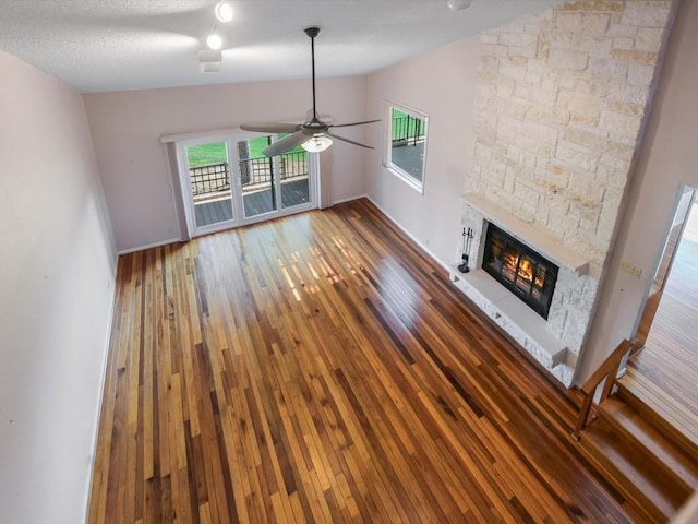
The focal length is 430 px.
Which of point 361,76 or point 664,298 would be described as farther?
point 361,76

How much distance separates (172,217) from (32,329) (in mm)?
4119

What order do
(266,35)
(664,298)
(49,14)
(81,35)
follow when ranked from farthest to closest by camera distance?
1. (664,298)
2. (266,35)
3. (81,35)
4. (49,14)

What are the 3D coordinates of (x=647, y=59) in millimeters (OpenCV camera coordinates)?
(2115, -1434, 3061)

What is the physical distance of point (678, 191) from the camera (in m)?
3.12

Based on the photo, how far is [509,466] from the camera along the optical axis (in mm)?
3611

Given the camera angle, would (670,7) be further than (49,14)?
Yes

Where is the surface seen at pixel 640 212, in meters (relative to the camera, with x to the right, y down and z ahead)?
(2.30, -0.39, 3.40)

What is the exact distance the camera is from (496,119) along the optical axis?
15.0 ft

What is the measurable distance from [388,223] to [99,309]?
4.49 meters

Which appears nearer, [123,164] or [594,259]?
[594,259]

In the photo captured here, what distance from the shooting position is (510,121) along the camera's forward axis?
4418 millimetres

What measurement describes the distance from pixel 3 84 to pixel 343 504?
3.90 meters

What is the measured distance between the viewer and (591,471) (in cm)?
356

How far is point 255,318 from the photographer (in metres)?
5.27

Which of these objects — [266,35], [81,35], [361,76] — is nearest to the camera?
[81,35]

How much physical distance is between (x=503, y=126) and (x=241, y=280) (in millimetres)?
3802

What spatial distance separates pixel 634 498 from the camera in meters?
3.28

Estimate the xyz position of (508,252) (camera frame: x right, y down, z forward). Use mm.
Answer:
(1843, -107, 4980)

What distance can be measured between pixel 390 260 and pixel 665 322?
3.36m

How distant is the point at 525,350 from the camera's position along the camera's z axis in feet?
15.6

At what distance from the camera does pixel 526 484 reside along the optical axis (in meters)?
3.48

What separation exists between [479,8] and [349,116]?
3947 millimetres
